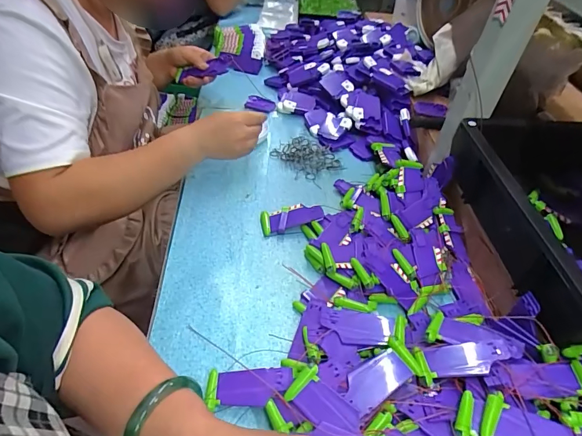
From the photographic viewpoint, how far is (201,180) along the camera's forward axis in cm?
63.4

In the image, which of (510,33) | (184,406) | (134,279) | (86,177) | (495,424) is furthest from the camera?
(134,279)

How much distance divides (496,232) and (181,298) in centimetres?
39.9

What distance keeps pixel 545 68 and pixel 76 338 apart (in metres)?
0.755

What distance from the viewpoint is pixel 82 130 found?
1.752 feet

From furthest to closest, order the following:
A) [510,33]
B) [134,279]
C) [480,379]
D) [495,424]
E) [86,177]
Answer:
1. [134,279]
2. [86,177]
3. [510,33]
4. [480,379]
5. [495,424]

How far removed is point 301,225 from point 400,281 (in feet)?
0.532

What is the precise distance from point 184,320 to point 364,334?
0.209 metres

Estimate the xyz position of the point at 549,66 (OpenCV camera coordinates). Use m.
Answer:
(0.419, -0.246, 0.617)

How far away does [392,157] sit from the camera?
26.40 inches

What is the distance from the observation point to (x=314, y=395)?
370 millimetres

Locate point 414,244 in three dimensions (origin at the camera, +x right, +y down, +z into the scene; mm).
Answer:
(168, 37, 521)

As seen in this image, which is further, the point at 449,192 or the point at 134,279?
the point at 134,279

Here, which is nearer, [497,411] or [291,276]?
[497,411]

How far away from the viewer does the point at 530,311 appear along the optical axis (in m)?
0.403

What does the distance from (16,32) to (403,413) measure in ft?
2.020

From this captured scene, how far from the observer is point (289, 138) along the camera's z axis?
678 mm

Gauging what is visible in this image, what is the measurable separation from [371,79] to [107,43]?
0.491 metres

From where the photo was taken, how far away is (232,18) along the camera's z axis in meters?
1.190

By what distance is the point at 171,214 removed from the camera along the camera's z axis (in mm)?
720

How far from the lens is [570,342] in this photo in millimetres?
375

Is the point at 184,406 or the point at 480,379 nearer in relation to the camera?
the point at 184,406

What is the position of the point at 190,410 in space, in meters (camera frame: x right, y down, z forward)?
(-0.078, 0.150, 0.296)
